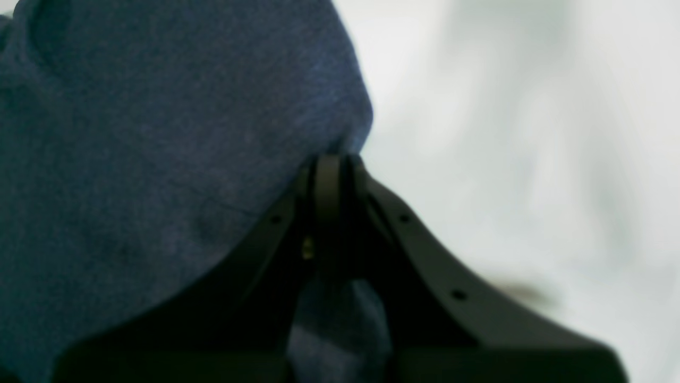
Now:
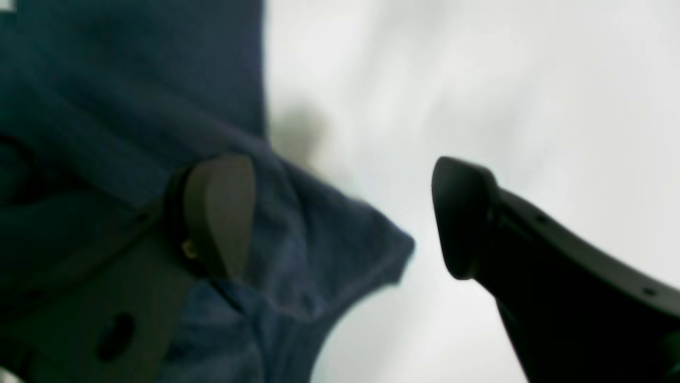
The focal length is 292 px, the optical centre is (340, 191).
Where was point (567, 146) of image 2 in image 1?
out of view
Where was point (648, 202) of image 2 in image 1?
out of view
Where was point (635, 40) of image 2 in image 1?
out of view
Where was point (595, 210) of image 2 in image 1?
out of view
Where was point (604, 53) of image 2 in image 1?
out of view
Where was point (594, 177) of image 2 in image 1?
out of view
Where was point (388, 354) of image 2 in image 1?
out of view
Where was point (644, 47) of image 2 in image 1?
out of view
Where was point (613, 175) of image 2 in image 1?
out of view
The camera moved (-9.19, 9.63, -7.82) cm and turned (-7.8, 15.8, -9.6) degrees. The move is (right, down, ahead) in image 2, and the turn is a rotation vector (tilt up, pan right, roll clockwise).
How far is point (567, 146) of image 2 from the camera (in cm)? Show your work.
Same point in image 1: out of view, so can't triangulate
Depth by eye ~ 19.9 cm
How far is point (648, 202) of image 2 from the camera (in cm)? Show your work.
Same point in image 1: out of view, so can't triangulate
Depth by eye ~ 20.6 cm
